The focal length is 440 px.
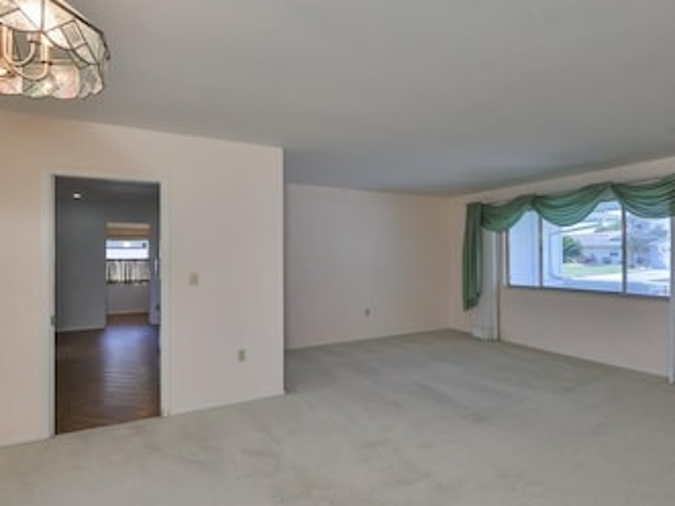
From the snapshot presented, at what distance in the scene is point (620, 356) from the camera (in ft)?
16.4

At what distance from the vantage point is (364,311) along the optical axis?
267 inches

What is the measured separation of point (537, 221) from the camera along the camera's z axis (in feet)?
20.2

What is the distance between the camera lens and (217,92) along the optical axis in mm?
2765

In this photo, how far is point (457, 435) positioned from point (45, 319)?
10.1 feet

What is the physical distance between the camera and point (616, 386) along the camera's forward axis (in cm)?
428

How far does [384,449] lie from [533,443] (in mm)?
1034

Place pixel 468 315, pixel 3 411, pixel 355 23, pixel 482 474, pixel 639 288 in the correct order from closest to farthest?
pixel 355 23 < pixel 482 474 < pixel 3 411 < pixel 639 288 < pixel 468 315

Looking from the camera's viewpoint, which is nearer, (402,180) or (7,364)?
(7,364)

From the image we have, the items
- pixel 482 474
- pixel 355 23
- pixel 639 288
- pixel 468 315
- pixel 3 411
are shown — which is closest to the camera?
pixel 355 23

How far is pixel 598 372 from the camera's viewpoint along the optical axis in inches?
188

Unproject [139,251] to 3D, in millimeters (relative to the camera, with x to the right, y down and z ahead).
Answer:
(-4745, -38, 10867)

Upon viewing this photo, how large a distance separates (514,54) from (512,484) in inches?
92.3

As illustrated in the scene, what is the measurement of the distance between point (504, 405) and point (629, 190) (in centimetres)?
273

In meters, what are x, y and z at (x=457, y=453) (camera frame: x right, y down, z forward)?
(0.80, 1.32, 2.92)

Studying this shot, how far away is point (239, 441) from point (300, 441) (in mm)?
430

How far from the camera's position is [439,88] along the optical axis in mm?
2645

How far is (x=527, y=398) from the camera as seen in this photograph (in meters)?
3.97

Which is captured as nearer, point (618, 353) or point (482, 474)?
point (482, 474)

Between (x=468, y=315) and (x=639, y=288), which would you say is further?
(x=468, y=315)

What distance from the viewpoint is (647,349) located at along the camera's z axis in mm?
4780

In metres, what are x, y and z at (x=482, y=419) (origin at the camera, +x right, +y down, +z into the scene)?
(1.16, 1.31, 3.51)

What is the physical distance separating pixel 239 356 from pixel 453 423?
1.92m
